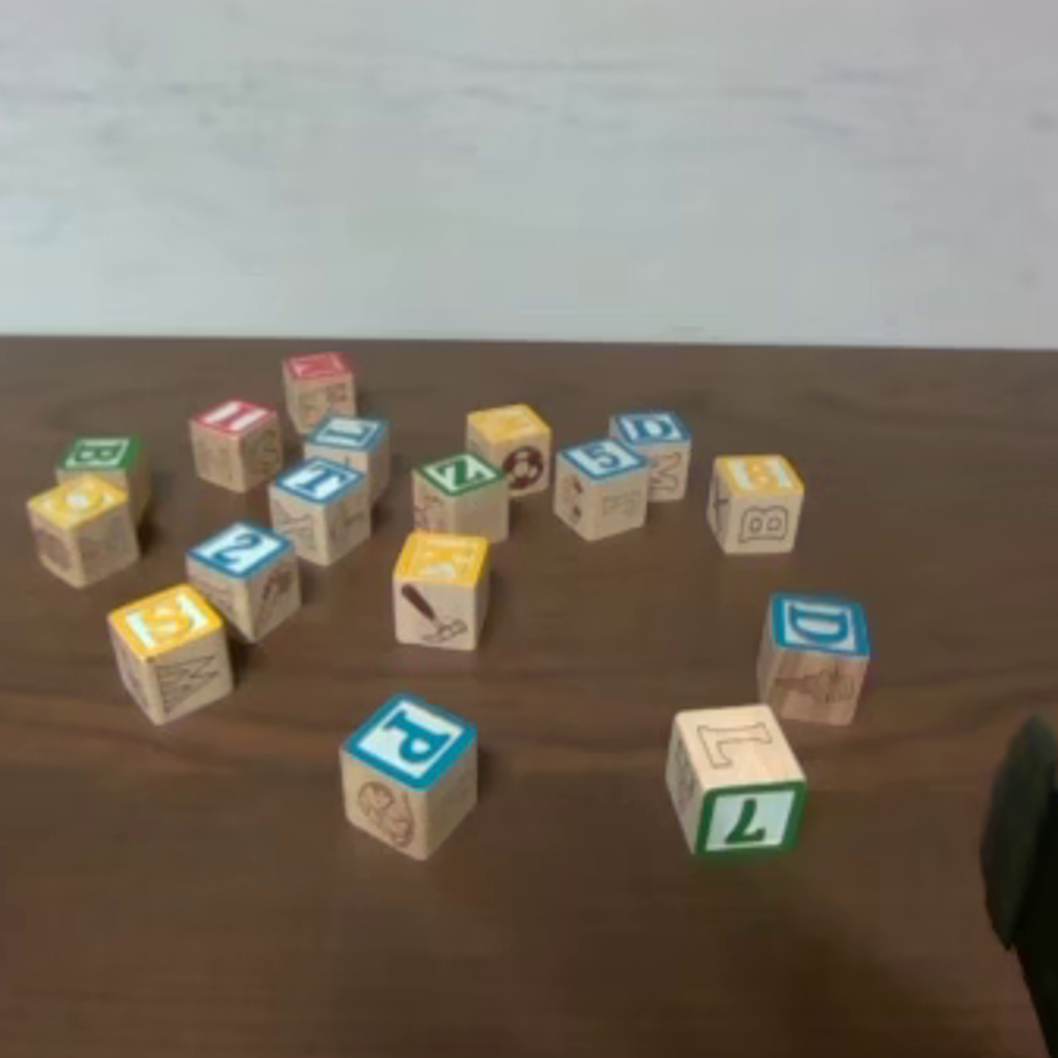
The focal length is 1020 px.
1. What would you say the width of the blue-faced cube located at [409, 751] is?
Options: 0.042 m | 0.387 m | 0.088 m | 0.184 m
0.042 m
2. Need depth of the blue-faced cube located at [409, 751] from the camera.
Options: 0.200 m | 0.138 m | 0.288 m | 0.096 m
0.288 m
